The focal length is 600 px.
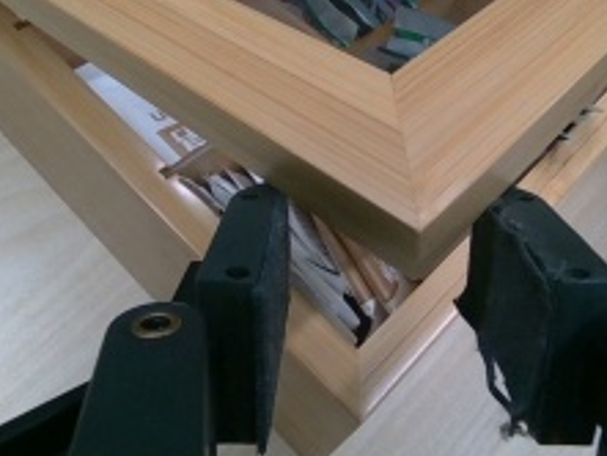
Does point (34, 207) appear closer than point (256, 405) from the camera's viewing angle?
No

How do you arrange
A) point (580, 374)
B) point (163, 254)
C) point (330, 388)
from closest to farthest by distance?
point (580, 374) → point (330, 388) → point (163, 254)

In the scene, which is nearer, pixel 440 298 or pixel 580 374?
pixel 580 374

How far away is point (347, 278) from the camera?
17.7 centimetres

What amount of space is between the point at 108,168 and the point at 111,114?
0.02 metres

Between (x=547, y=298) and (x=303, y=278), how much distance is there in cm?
8.2

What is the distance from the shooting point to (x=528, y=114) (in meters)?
0.09

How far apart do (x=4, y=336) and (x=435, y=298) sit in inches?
5.79

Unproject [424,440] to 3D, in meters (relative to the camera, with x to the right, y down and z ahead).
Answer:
(0.042, 0.073, 0.208)

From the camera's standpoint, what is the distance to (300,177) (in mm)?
95

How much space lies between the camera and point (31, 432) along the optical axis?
2.65 inches

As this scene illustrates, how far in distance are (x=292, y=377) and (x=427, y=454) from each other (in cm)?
8.0

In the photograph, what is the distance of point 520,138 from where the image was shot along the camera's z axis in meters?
0.09

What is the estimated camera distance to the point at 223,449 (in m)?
0.20

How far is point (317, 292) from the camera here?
0.15 meters

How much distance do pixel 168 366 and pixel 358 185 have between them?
0.04 m

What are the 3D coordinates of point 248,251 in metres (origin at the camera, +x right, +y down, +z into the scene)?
(-0.007, 0.003, 0.082)

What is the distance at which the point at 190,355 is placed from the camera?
0.219 feet

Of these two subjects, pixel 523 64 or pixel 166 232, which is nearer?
pixel 523 64

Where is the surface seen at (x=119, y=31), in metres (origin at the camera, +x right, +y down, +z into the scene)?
(-0.039, -0.041, 0.126)

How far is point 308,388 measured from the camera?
0.15 m

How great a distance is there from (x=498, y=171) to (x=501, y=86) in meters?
0.02

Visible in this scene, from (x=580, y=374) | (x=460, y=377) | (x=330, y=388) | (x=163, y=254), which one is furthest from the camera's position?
(x=460, y=377)
